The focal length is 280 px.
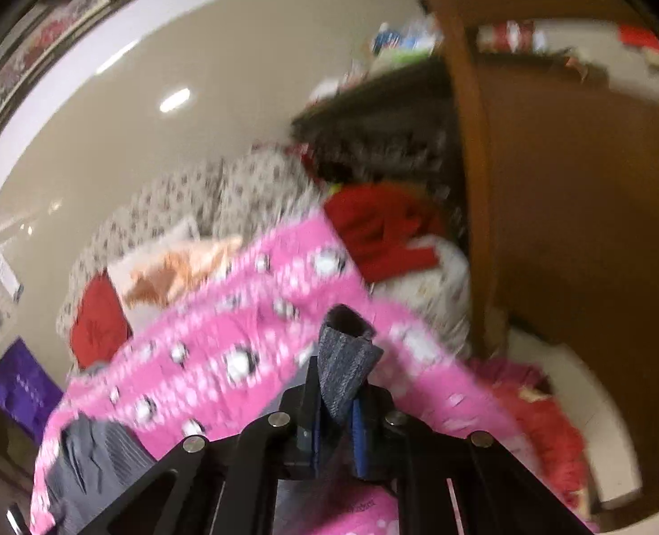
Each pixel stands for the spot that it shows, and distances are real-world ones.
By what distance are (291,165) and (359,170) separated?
0.257m

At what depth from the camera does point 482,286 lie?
27.8 cm

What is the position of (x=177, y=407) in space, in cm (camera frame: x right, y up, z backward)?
(-20.5, -18.4, -29.7)

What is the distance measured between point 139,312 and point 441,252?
2.775ft

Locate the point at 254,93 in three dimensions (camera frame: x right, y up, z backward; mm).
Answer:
(-312, 738, -972)

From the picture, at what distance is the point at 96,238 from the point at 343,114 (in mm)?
999

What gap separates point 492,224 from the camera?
23.9 cm

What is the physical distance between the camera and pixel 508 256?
0.240 m

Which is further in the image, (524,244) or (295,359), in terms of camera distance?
(295,359)

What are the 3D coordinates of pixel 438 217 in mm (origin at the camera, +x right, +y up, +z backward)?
(215, 103, -516)

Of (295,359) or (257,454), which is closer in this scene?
(257,454)

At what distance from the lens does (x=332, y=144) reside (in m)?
0.864

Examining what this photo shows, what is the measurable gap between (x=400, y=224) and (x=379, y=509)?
44.7cm

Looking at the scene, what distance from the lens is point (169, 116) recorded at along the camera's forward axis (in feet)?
2.773

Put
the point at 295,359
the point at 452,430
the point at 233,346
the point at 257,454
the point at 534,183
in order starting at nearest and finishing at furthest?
1. the point at 257,454
2. the point at 452,430
3. the point at 534,183
4. the point at 295,359
5. the point at 233,346

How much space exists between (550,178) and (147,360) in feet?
1.935

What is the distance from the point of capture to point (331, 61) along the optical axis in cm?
103.4

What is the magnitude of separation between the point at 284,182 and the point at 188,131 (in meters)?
0.481

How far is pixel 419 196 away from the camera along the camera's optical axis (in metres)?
0.524

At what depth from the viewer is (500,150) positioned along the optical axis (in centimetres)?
19.9

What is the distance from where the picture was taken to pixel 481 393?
0.167 m

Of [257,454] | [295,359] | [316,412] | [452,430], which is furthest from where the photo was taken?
[295,359]

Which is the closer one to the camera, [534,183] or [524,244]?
[534,183]
